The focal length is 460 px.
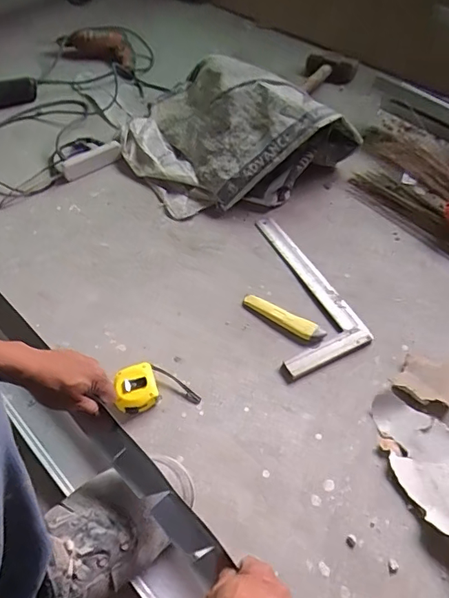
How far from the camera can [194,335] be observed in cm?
79.8

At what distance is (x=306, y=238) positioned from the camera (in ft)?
3.116

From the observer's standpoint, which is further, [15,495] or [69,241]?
[69,241]

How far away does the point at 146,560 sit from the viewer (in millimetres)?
544

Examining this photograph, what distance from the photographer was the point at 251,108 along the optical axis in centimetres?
106.6

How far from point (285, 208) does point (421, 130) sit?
43.9 centimetres

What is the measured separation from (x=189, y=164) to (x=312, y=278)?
0.422 meters

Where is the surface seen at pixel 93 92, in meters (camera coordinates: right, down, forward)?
(-0.379, -0.599, 1.321)

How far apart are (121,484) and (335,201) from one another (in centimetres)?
74.1

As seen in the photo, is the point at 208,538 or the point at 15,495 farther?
the point at 208,538

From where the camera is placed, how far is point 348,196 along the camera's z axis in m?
1.030

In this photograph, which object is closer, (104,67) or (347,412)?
(347,412)

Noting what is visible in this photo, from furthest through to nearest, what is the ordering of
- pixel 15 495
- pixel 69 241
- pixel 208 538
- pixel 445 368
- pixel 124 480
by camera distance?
pixel 69 241 > pixel 445 368 > pixel 124 480 > pixel 208 538 > pixel 15 495

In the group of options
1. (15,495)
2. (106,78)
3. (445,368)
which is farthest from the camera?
(106,78)

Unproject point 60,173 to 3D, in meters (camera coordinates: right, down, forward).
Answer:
(-0.389, -0.299, 1.085)

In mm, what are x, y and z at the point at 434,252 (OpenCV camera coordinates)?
(422, -93, 918)

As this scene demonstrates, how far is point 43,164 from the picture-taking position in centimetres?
112.9

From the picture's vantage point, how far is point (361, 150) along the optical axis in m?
1.087

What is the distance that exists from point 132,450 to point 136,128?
881mm

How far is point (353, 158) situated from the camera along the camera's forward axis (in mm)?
1104

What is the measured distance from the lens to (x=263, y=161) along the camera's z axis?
0.985 m

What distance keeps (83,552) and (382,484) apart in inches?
15.85

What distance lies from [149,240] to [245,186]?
0.233 metres
